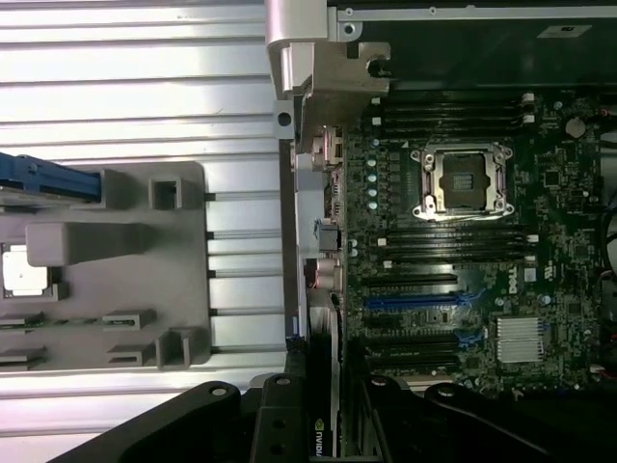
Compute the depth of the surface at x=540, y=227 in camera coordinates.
37.9 centimetres
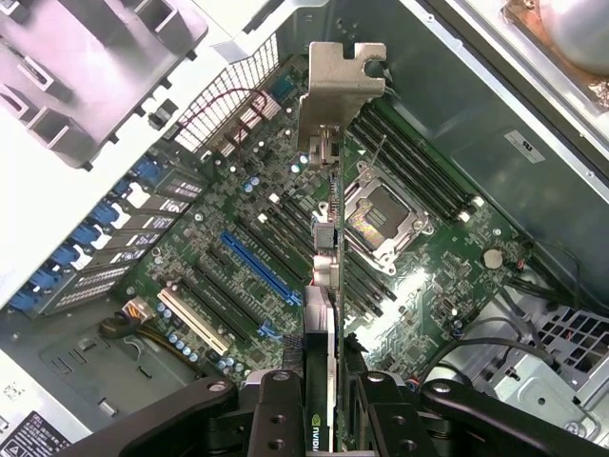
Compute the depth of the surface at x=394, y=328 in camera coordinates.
37.4 centimetres
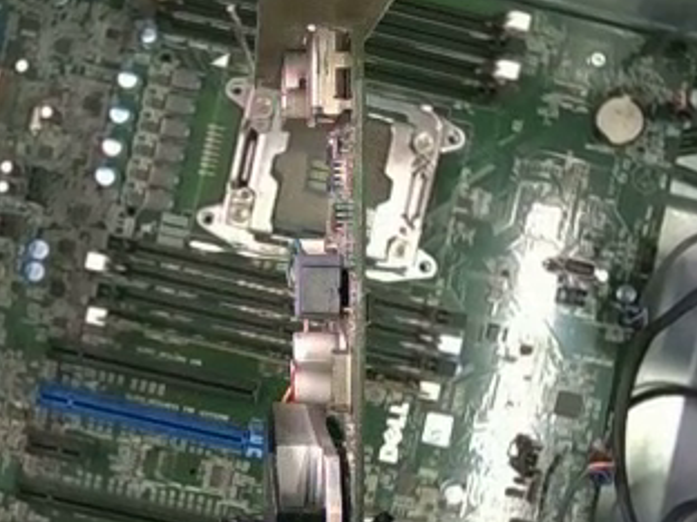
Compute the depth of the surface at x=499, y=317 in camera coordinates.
38.1 centimetres
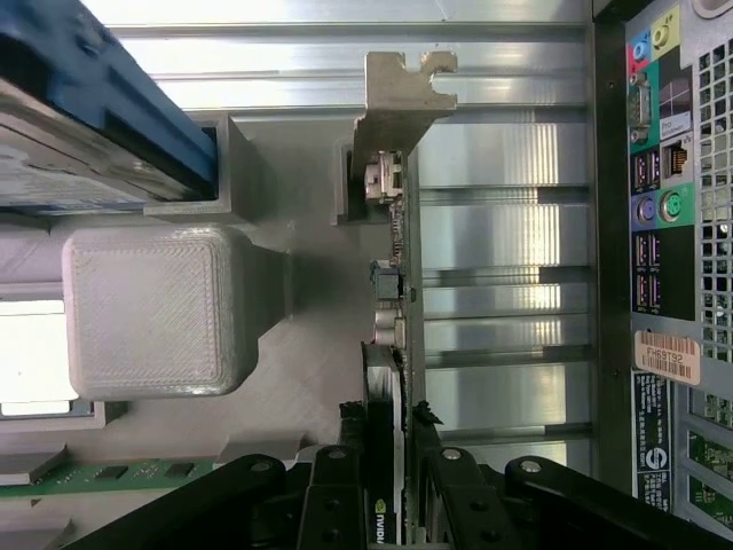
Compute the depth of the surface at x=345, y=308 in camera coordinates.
21.7 centimetres
